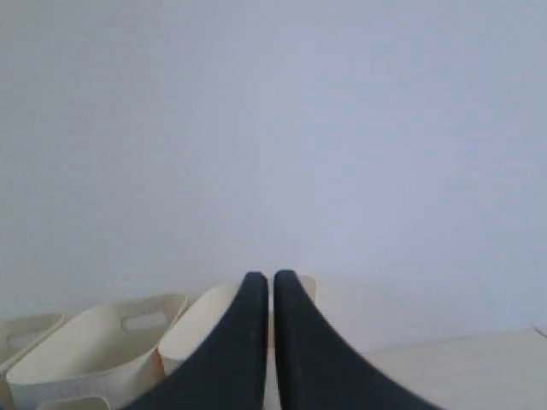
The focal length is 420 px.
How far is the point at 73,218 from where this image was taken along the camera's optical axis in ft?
2.249

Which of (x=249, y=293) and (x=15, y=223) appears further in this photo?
(x=15, y=223)

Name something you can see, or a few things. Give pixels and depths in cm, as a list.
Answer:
- bins [95,347]: 67.6 cm

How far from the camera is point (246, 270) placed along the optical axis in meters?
0.692

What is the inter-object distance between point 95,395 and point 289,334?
45.8cm

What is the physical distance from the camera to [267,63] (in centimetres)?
64.4

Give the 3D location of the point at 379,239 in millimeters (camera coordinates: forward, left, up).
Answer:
(678, -170, -84)

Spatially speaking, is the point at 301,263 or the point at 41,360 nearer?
the point at 41,360

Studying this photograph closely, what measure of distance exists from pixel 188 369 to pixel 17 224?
2.423 ft

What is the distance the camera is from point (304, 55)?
642mm

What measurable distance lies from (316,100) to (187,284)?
1.197 ft

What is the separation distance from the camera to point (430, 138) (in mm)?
654

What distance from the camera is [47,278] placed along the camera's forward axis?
27.53 inches

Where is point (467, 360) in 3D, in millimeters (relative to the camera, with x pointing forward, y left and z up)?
(628, -286, -255)

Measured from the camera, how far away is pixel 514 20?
24.74 inches

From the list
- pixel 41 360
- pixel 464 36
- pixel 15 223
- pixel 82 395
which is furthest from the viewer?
pixel 15 223

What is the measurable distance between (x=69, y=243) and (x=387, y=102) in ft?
1.819

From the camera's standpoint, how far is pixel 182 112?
0.657 meters
